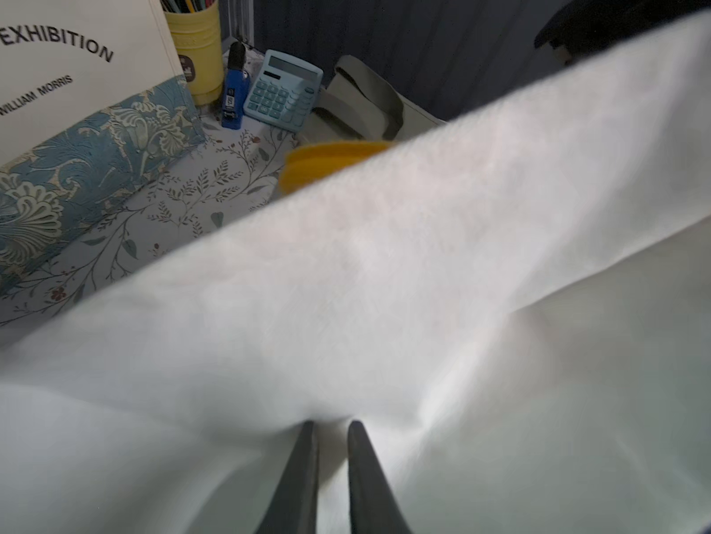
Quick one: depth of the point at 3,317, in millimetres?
308 mm

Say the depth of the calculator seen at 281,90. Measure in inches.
22.2 in

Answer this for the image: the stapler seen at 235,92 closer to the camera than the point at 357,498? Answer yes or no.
No

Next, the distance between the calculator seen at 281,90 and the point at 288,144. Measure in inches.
4.4 in

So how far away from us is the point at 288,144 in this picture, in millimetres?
540 mm

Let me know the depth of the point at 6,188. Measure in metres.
0.297 m

